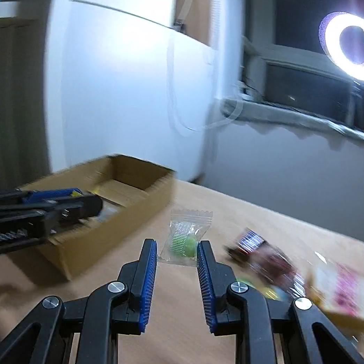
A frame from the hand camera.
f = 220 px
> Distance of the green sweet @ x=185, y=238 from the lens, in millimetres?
Approx. 128 millimetres.
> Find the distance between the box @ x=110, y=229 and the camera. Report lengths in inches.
Approx. 10.0 inches.
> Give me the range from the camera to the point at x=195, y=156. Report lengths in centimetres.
Approx. 83.1 centimetres.
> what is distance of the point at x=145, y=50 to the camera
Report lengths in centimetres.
Approx. 44.3 centimetres.
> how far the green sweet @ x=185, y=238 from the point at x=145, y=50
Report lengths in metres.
Approx. 0.478 metres.
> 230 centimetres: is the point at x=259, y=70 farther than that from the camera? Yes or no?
No.
